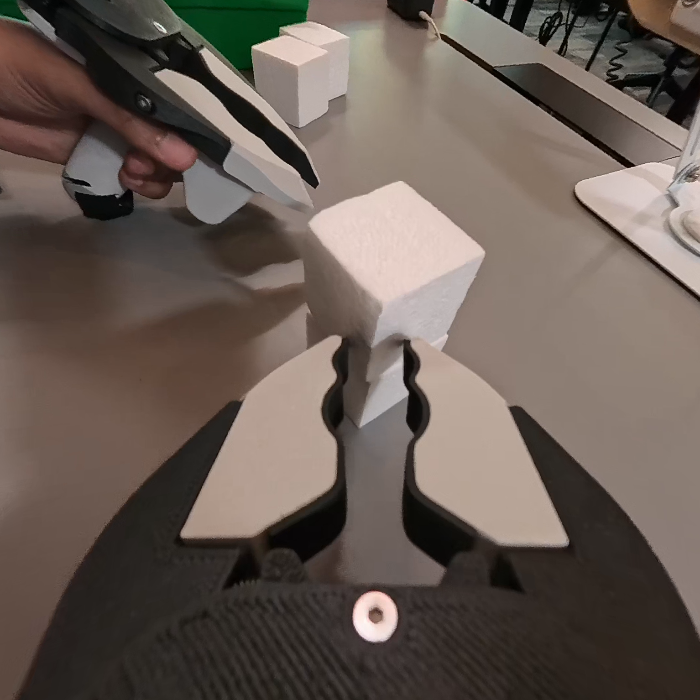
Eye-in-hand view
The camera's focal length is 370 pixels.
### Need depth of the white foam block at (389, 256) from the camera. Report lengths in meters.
0.124 m

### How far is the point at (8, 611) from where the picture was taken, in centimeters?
14.2 cm

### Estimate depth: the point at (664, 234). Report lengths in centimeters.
31.2 cm

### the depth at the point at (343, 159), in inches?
13.4 in

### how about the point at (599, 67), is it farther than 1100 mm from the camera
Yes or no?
Yes

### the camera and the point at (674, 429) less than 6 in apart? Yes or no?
No

